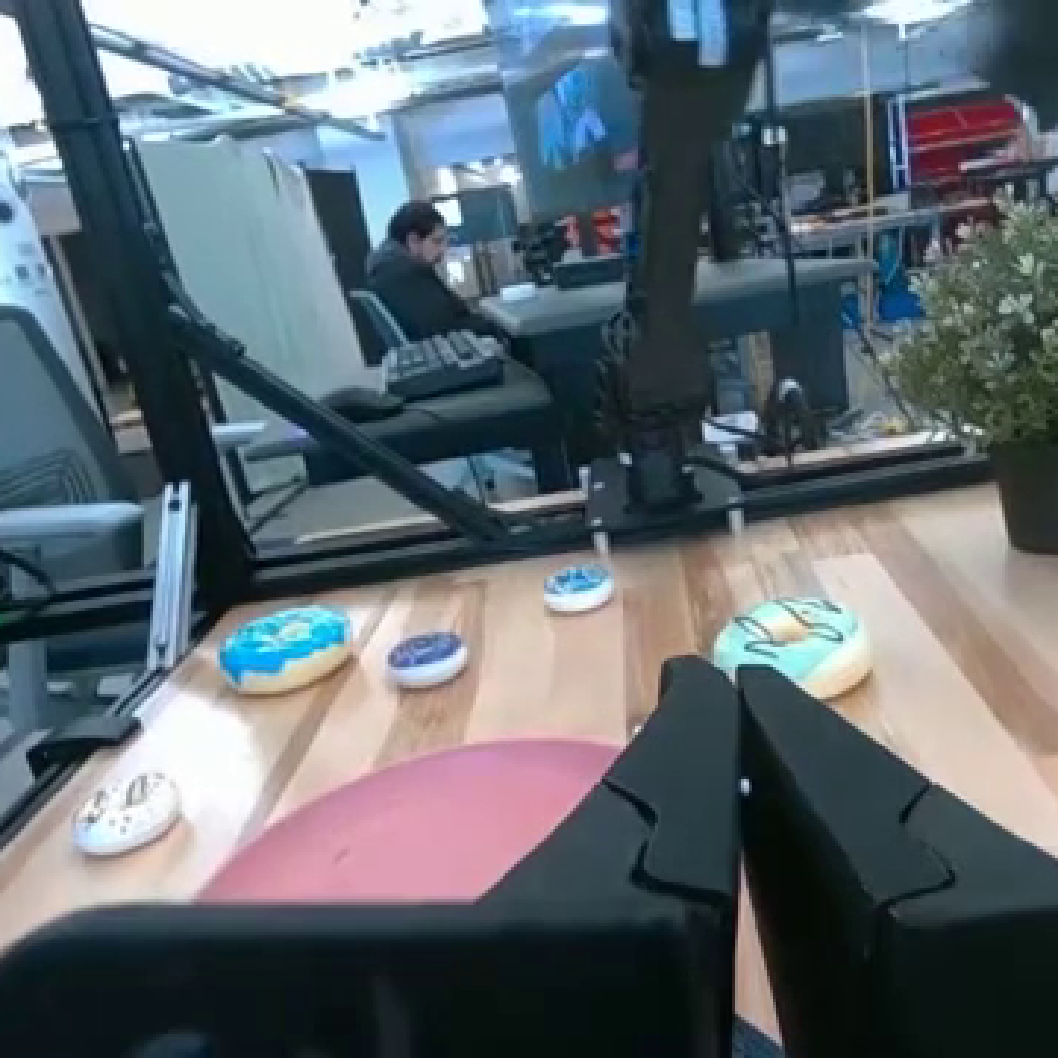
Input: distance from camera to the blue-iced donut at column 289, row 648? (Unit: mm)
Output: Depth: 608 mm.
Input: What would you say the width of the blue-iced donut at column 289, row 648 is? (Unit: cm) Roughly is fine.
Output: Around 8 cm across.
